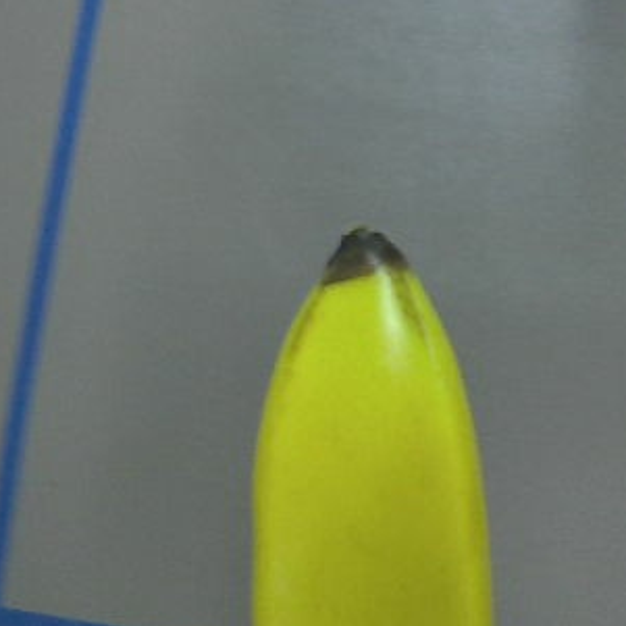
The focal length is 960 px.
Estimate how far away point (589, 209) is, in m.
0.426
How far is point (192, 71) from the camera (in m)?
0.482
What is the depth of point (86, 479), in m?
0.442
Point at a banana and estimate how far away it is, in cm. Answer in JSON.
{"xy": [371, 537], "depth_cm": 13.0}
